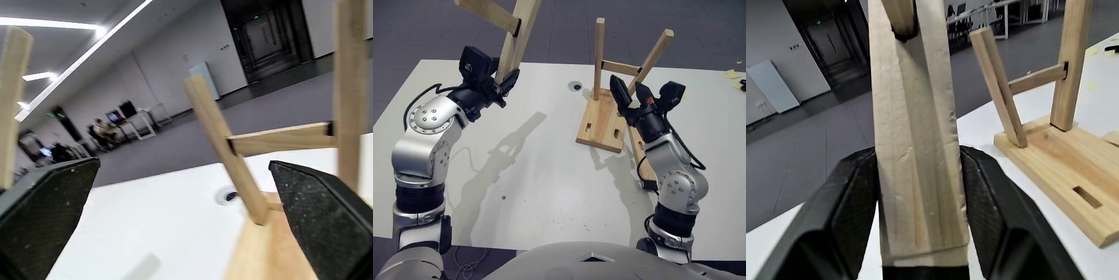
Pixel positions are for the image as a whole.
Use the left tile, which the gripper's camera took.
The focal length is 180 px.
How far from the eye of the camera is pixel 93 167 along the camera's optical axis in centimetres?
8.9

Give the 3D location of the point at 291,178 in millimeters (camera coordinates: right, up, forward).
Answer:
(46, -12, 77)

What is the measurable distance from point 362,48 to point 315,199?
5.10 inches

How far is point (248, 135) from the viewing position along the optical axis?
0.22 metres

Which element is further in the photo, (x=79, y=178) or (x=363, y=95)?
(x=363, y=95)

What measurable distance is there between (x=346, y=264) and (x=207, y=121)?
7.85 inches

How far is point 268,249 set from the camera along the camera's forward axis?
0.679 ft

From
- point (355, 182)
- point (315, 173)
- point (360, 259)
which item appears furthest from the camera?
point (355, 182)

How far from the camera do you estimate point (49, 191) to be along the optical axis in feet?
0.20

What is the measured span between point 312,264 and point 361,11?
0.16 m

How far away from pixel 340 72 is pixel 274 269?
0.19 m

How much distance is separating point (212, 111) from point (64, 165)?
195 mm

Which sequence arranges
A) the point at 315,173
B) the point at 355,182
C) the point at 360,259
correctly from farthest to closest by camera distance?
the point at 355,182 > the point at 315,173 > the point at 360,259

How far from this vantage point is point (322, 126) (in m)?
0.17

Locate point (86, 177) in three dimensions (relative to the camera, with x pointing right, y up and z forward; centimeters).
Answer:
(-4.7, -1.2, 8.3)

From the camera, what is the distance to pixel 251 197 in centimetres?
24.4

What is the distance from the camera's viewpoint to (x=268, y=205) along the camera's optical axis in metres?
0.26

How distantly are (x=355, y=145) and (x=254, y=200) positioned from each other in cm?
13.0

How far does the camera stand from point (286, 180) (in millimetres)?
81

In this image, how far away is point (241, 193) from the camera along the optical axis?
0.25m

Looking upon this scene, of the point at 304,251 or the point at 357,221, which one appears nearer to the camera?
the point at 357,221

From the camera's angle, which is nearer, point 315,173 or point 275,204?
point 315,173

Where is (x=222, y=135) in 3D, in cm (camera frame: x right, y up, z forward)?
(5.0, 2.1, 23.9)
